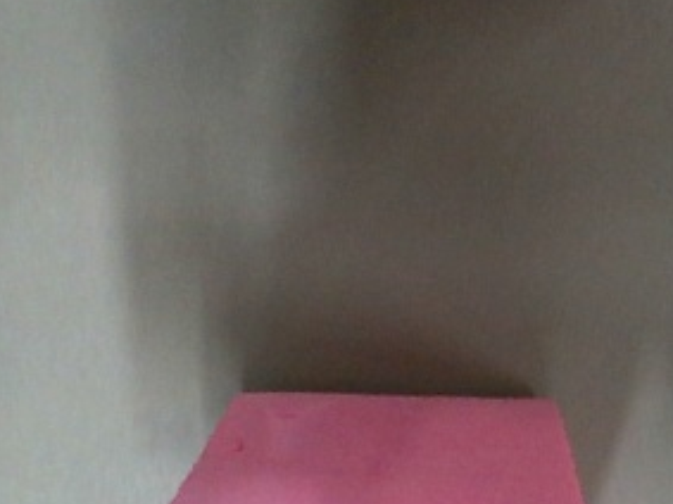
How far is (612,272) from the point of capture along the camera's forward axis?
0.165m

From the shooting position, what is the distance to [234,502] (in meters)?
0.128

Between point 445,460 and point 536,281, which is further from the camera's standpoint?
point 536,281

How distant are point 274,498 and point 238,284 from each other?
0.053m

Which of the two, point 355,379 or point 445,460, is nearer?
point 445,460

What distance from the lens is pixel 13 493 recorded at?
0.610 feet

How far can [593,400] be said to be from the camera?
0.555ft

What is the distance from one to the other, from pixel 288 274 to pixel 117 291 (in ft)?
0.105

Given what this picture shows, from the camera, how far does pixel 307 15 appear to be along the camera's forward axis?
0.538 ft

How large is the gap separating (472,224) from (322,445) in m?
0.049

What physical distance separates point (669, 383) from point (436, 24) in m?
0.079

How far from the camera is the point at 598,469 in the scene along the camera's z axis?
0.562 ft

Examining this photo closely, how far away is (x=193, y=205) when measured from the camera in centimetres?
17.2

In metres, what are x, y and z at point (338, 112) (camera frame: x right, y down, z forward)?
(0.001, -0.025, 0.166)

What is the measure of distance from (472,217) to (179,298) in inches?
2.21

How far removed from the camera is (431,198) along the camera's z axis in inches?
6.56

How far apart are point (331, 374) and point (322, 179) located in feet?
0.120

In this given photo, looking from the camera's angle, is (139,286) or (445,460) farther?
(139,286)

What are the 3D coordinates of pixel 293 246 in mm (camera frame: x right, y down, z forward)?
(-7, -1, 171)

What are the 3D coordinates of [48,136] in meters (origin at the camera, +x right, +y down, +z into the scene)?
(-0.051, -0.021, 0.173)

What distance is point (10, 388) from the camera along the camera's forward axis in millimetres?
182
